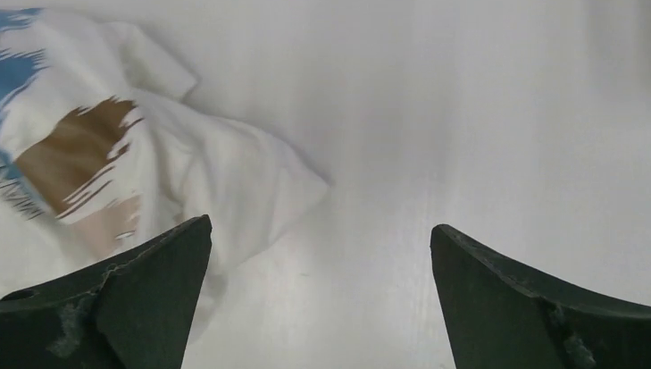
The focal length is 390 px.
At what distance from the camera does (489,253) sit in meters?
0.110

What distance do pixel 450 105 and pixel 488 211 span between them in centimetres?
8.5

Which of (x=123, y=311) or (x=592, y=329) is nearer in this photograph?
(x=592, y=329)

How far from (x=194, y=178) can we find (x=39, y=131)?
89 millimetres

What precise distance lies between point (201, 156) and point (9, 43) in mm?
123

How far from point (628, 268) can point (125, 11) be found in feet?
1.408

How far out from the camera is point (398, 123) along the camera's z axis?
0.951 ft

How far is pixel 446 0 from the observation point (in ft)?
0.947

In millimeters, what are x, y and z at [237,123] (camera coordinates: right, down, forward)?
(-65, -45, 286)

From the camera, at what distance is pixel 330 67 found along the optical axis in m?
0.288

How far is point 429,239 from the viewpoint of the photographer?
0.961ft

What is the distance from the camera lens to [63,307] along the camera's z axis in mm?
67

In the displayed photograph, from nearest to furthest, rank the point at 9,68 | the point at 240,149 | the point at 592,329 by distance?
the point at 592,329, the point at 9,68, the point at 240,149

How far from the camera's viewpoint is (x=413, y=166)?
291 mm

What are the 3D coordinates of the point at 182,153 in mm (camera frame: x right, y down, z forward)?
(-93, -20, 251)

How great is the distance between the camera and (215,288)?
290 millimetres

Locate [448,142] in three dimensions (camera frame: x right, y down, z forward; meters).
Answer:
(0.093, -0.032, 0.291)

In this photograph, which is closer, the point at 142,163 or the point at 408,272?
the point at 142,163

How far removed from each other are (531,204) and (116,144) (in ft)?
0.961

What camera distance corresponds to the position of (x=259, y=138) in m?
0.284

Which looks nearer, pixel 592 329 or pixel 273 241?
pixel 592 329

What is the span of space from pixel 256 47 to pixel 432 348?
26.4 centimetres

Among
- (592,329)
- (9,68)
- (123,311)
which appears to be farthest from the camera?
(9,68)
